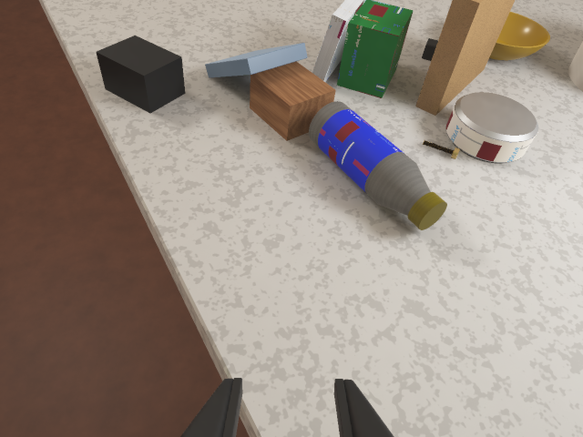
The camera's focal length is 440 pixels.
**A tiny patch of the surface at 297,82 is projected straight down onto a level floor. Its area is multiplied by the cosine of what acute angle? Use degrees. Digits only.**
0

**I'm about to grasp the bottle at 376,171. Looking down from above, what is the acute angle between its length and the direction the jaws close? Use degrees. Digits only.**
56

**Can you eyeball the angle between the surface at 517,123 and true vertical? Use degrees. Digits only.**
90

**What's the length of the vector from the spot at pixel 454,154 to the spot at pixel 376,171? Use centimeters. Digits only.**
12.2

